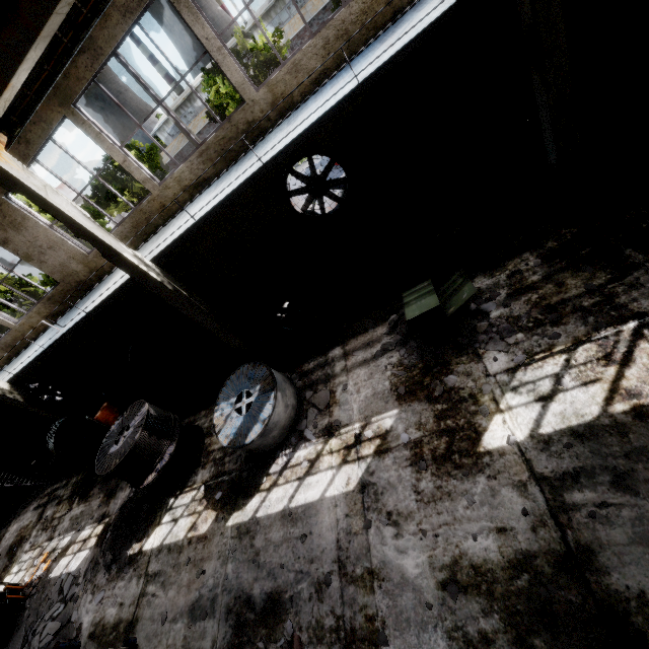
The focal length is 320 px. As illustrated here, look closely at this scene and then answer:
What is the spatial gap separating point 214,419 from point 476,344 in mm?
6297

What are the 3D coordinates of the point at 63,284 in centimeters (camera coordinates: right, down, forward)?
(-1001, -154, 1244)

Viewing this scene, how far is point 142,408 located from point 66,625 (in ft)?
19.2

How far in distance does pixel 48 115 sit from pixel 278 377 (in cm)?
930

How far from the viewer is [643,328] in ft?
15.7

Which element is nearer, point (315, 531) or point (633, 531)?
point (633, 531)

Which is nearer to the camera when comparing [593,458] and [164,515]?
[593,458]

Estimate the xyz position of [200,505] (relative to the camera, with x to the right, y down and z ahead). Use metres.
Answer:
(-3.13, 4.57, 8.19)

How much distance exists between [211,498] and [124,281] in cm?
653

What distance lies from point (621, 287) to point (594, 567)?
4111 millimetres

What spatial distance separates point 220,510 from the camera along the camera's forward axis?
25.2 feet

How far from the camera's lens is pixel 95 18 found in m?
7.34

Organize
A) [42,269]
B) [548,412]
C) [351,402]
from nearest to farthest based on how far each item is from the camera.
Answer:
[548,412] < [351,402] < [42,269]

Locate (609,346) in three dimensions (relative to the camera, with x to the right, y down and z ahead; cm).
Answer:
(432, 33, 491)

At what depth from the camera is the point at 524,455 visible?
4754mm

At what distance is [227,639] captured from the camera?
581cm

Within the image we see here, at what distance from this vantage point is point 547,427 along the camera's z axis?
4.79 metres

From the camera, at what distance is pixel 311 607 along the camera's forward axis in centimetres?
529

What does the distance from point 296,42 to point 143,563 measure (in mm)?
31415

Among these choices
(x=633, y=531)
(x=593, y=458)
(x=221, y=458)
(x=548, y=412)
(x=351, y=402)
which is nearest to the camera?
(x=633, y=531)

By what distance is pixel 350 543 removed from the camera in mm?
5508

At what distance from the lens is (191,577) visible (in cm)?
707

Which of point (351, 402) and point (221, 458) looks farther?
point (221, 458)
